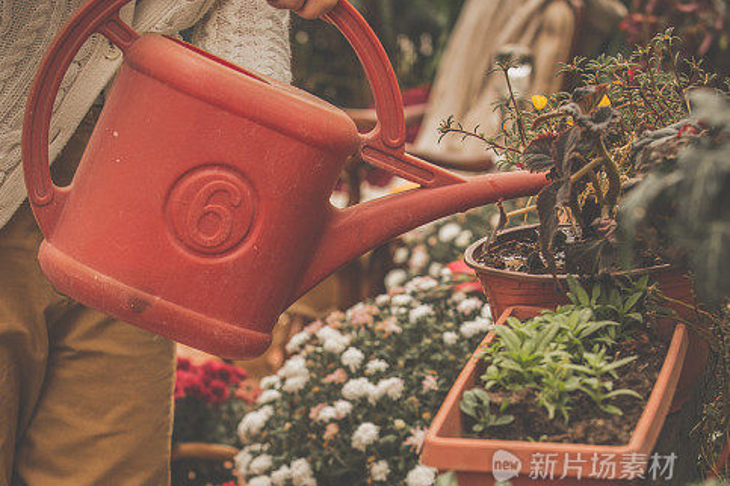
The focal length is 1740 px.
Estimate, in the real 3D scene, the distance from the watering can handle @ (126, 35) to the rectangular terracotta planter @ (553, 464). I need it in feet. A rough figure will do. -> Just about 2 ft.
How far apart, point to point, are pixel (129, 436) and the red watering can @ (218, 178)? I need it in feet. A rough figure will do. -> About 2 ft, straight-line.
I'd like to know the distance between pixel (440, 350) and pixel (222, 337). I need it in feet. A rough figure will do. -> Around 4 ft.
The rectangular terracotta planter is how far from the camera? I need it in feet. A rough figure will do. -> Roughly 5 ft from the viewpoint.
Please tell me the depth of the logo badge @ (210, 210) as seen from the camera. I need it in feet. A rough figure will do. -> That's 6 ft.
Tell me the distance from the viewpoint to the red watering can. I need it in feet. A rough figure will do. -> Looks like 6 ft.
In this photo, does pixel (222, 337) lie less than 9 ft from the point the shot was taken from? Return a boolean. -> true
